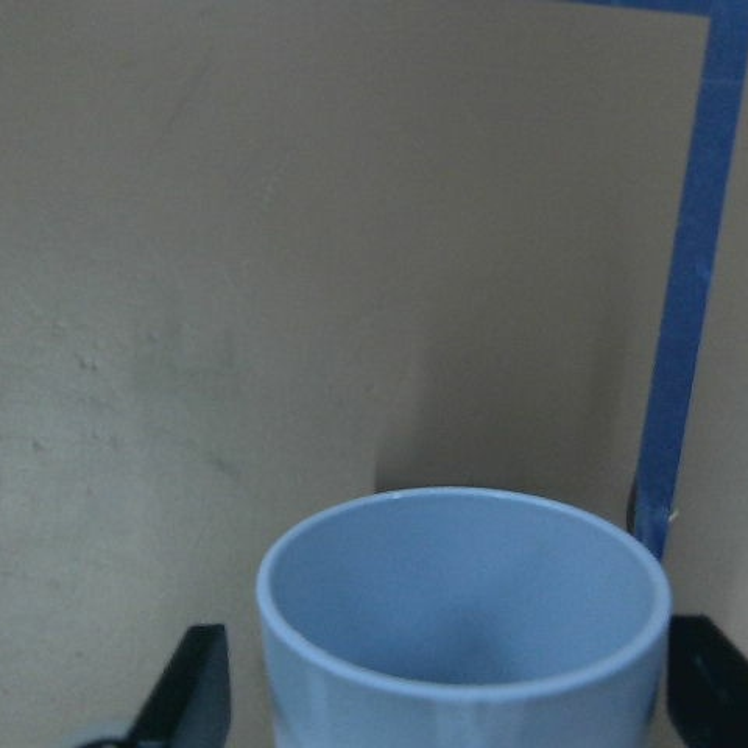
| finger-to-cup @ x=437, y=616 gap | 1.7 cm |
